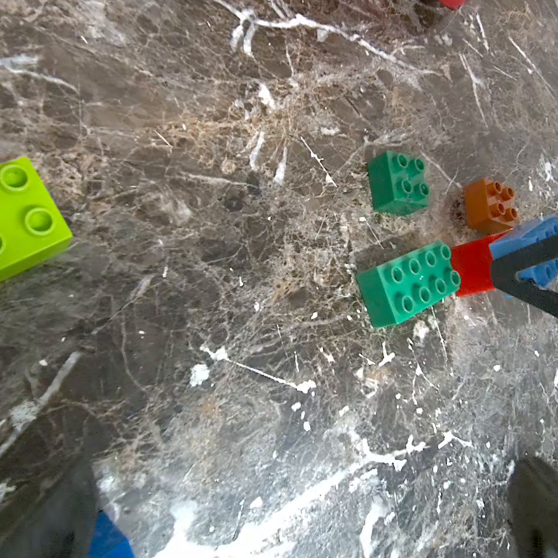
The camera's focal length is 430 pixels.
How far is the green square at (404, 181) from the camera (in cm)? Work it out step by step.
Physical span: about 3.7 cm
Edge pixels: (370, 187), (424, 178)
Span in pixels = sqrt((424 - 370)^2 + (187 - 178)^2) = 55 px
Distance from the camera = focal length * physical span / span in pixels = 430 * 3.7 / 55 = 28.9 cm
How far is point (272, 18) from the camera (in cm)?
26.8
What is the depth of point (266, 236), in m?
0.22
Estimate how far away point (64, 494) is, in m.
0.09
